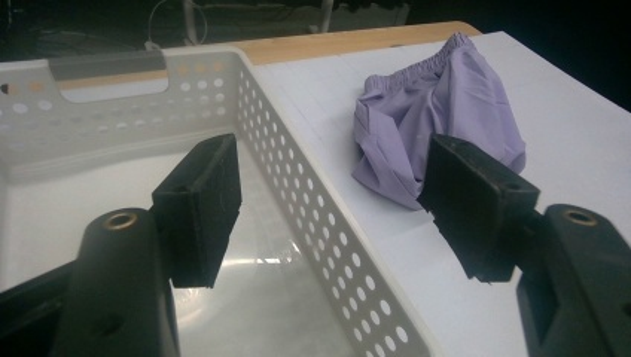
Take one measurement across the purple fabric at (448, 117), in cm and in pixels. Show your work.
Actual span ≈ 13.9 cm
Endpoints: (364, 149), (504, 96)
Apparent span = √((504 - 364)² + (149 - 96)²) = 150 px
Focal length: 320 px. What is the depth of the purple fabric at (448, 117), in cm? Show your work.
Depth = focal length · actual span / apparent span = 320 · 13.9 / 150 = 29.7 cm
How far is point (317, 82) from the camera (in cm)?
42.4
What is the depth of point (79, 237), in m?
0.237
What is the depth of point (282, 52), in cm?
49.2
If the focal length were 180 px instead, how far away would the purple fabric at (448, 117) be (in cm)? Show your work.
Depth = focal length · actual span / apparent span = 180 · 13.9 / 150 = 16.7 cm
